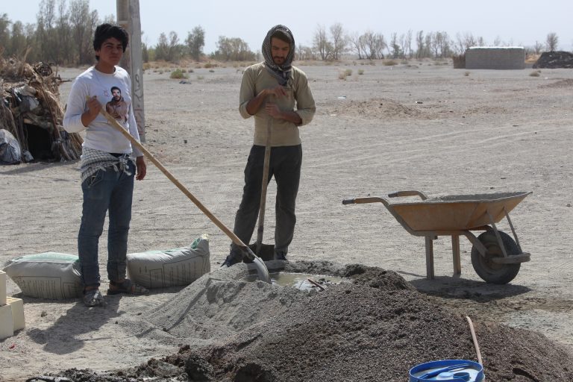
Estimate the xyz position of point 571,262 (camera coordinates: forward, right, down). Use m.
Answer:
(7.18, 2.42, 0.61)

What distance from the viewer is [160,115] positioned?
20.1 m

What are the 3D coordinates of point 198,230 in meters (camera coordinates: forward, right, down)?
(8.77, -0.91, 0.41)

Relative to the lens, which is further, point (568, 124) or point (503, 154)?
point (568, 124)

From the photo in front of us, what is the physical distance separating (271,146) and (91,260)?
1.58 metres

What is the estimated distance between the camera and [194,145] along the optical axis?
15.7 m

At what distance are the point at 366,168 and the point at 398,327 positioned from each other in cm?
872

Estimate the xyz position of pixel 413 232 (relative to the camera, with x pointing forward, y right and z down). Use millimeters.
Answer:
(6645, 1002, 326)

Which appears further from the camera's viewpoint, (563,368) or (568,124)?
(568,124)

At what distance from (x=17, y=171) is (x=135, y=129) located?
24.9 ft

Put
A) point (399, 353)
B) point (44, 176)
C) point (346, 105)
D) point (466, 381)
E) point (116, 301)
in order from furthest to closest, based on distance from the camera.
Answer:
point (346, 105), point (44, 176), point (116, 301), point (399, 353), point (466, 381)

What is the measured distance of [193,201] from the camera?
19.2 feet

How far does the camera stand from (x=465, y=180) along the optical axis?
1176 centimetres

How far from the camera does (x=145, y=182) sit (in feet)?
39.5

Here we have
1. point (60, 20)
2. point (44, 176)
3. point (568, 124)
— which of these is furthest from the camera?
point (60, 20)

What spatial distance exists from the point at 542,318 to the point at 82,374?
300 cm

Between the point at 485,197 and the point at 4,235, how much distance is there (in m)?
4.84

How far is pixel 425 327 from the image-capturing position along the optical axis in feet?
14.3

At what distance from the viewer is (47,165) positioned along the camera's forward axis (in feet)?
44.8

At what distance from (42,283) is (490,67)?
164ft

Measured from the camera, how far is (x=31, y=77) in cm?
1442

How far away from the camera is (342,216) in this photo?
9.37 metres
